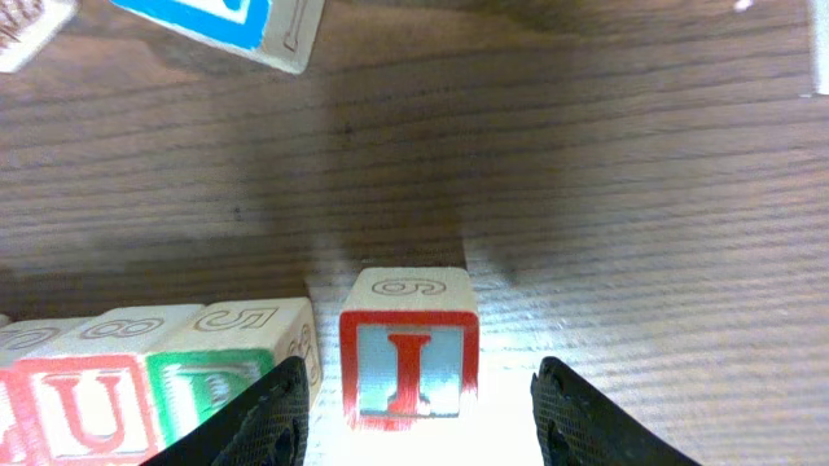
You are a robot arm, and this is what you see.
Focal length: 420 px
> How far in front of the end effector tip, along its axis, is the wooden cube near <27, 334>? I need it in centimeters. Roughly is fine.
The wooden cube near <27, 334> is 2 centimeters ahead.
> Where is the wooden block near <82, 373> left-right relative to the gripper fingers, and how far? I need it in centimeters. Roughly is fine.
It comes to 8 centimeters to the left.
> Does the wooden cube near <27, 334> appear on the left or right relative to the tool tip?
Hmm, left.
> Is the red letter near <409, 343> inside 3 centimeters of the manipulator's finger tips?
yes
